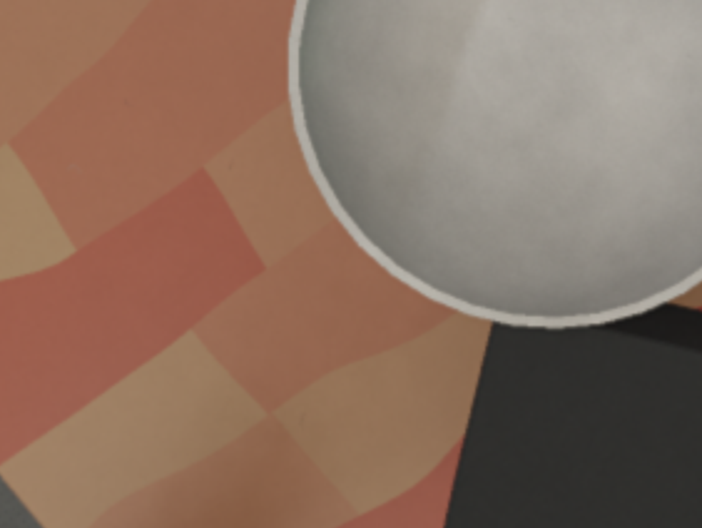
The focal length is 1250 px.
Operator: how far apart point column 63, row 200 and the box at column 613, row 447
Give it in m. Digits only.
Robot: 0.201
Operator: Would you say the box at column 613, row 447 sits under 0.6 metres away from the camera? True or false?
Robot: true
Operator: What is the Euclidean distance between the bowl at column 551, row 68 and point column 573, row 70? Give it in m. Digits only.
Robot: 0.007
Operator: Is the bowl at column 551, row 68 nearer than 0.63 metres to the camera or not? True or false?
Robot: true
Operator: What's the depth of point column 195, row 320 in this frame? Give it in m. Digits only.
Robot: 0.446
